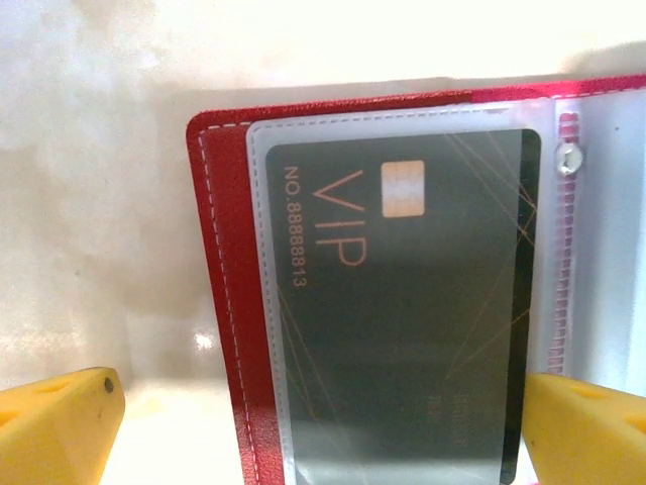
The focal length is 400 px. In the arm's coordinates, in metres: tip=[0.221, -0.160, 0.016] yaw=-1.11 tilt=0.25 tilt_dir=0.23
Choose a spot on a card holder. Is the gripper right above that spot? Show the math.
Card holder: at (570, 305)
Going straight down, the gripper lands at: (319, 390)
Error right in the picture ≈ 0.058 m
Error up in the picture ≈ 0.020 m
Picture right, in the arm's axes = (cos(yaw), sin(yaw)) = (cos(-1.11), sin(-1.11)) = (0.445, -0.896)
Picture up, in the arm's axes = (-sin(yaw), cos(yaw)) = (0.896, 0.445)
Move = error right * picture right + error up * picture up = 0.058 * (0.445, -0.896) + 0.020 * (0.896, 0.445) = (0.044, -0.043) m
Goal = tip + move = (0.221, -0.160) + (0.044, -0.043) = (0.265, -0.203) m
Distance to move = sqrt(0.044^2 + (-0.043)^2) = 0.062 m
Lined up (within 0.02 m)? 0.062 >= 0.02, so no
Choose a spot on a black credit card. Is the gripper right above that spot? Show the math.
Black credit card: at (402, 234)
Going straight down, the gripper lands at: (319, 390)
Error right in the picture ≈ 0.016 m
Error up in the picture ≈ 0.038 m
Picture right, in the arm's axes = (cos(yaw), sin(yaw)) = (cos(-1.11), sin(-1.11)) = (0.445, -0.896)
Picture up, in the arm's axes = (-sin(yaw), cos(yaw)) = (0.896, 0.445)
Move = error right * picture right + error up * picture up = 0.016 * (0.445, -0.896) + 0.038 * (0.896, 0.445) = (0.041, 0.003) m
Goal = tip + move = (0.221, -0.160) + (0.041, 0.003) = (0.262, -0.157) m
Distance to move = sqrt(0.041^2 + 0.003^2) = 0.041 m
Lined up (within 0.02 m)? 0.041 >= 0.02, so no
